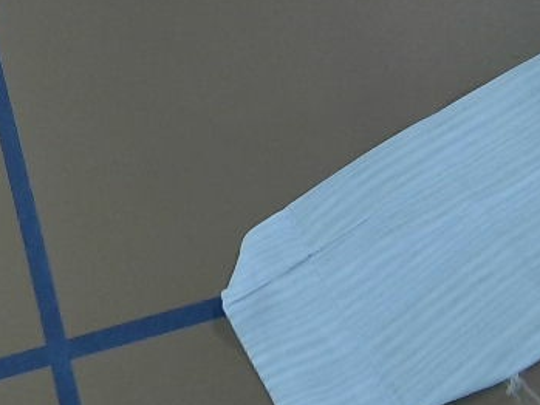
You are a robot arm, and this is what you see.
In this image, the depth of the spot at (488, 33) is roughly 38.2 centimeters.
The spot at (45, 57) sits 36.3 centimeters from the camera.
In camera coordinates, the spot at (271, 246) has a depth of 35.1 centimeters.
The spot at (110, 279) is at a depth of 34.5 centimeters.
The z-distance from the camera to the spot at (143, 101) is 36.3 centimeters.
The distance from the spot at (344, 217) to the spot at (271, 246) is 3.9 centimeters.
